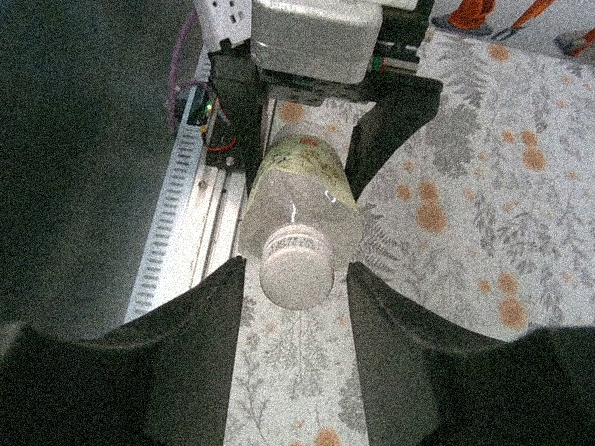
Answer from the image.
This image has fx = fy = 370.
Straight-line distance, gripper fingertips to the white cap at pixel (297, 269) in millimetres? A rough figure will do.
Approximately 8 mm.

